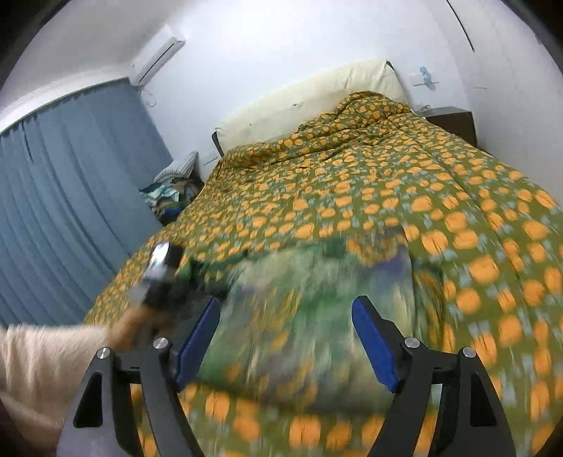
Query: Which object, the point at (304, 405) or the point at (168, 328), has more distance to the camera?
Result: point at (168, 328)
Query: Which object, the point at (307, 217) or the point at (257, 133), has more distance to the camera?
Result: point at (257, 133)
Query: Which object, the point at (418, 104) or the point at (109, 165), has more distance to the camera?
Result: point at (109, 165)
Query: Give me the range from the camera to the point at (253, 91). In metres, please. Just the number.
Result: 1.6
